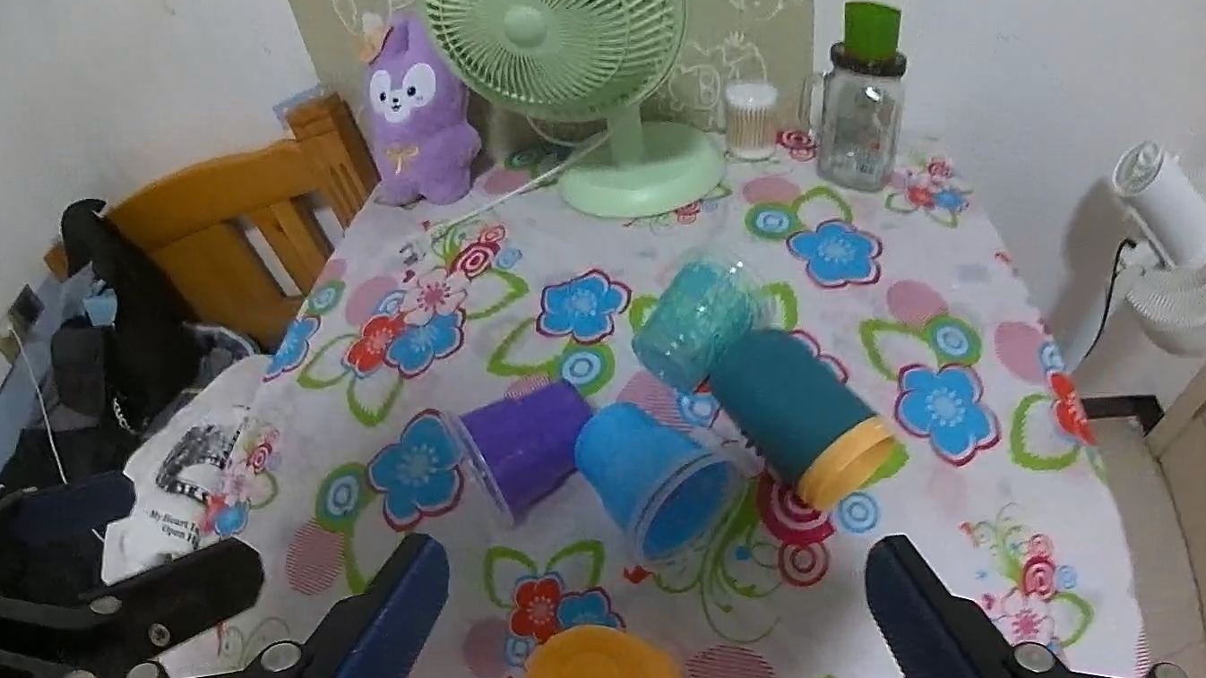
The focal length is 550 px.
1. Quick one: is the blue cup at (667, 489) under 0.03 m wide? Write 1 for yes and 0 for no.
0
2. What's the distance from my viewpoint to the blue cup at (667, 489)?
Estimated at 0.256 m.
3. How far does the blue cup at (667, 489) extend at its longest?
It's 0.089 m long.
